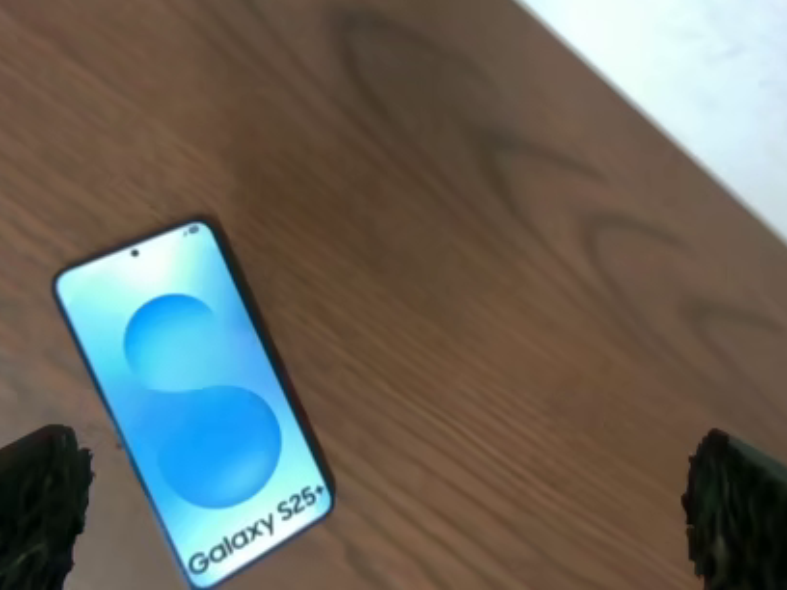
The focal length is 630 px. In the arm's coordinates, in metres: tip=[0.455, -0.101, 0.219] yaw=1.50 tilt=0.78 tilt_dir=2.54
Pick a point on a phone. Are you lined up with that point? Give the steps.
Phone: at (159, 303)
Spot straight below the gripper: (177, 398)
Error right in the picture: about -0.011 m
Error up in the picture: about 0.042 m
Picture right, in the arm's axes = (cos(yaw), sin(yaw)) = (cos(1.50), sin(1.50)) = (0.071, 0.997)
Picture up, in the arm's axes = (-sin(yaw), cos(yaw)) = (-0.997, 0.071)
Move = error right * picture right + error up * picture up = -0.011 * (0.071, 0.997) + 0.042 * (-0.997, 0.071) = (-0.043, -0.008) m
Goal = tip + move = (0.455, -0.101) + (-0.043, -0.008) = (0.412, -0.109) m
Length of the move = sqrt((-0.043)^2 + (-0.008)^2) = 0.044 m
Lined up (within 0.02 m)? 0.044 >= 0.02, so no
